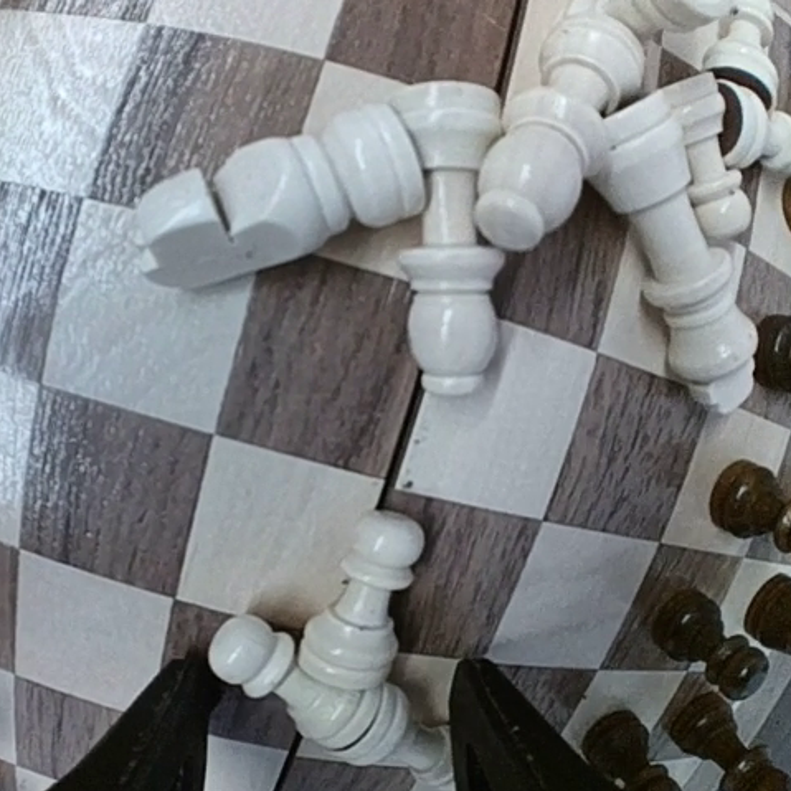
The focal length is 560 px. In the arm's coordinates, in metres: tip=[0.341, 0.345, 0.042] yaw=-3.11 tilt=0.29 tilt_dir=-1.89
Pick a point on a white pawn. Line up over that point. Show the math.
White pawn: at (451, 119)
Where the gripper would land: (331, 692)
Gap right in the image ≈ 0.016 m
Gap up in the image ≈ 0.092 m
Image right, in the arm's axes = (cos(yaw), sin(yaw)) = (cos(-3.11), sin(-3.11)) = (-1.000, -0.032)
Image up, in the arm's axes = (-sin(yaw), cos(yaw)) = (0.032, -1.000)
Move = gap right × image right + gap up × image up = 0.016 × (-1.000, -0.032) + 0.092 × (0.032, -1.000) = (-0.013, -0.093) m
Target = tip + move = (0.341, 0.345) + (-0.013, -0.093) = (0.328, 0.252) m
Distance to move = √((-0.013)² + (-0.093)²) = 0.094 m
Lined up to begin with (within 0.02 m)? 0.094 ≥ 0.02, so no
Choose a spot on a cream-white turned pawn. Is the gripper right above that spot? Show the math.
Cream-white turned pawn: at (349, 651)
Where the gripper would land: (331, 692)
Gap right in the image ≈ 0.002 m
Gap up in the image ≈ 0.016 m
Image right, in the arm's axes = (cos(yaw), sin(yaw)) = (cos(-3.11), sin(-3.11)) = (-1.000, -0.032)
Image up, in the arm's axes = (-sin(yaw), cos(yaw)) = (0.032, -1.000)
Move = gap right × image right + gap up × image up = 0.002 × (-1.000, -0.032) + 0.016 × (0.032, -1.000) = (-0.001, -0.016) m
Target = tip + move = (0.341, 0.345) + (-0.001, -0.016) = (0.340, 0.329) m
Distance to move = √((-0.001)² + (-0.016)²) = 0.016 m
Lined up (within 0.02 m)? 0.016 < 0.02, so yes
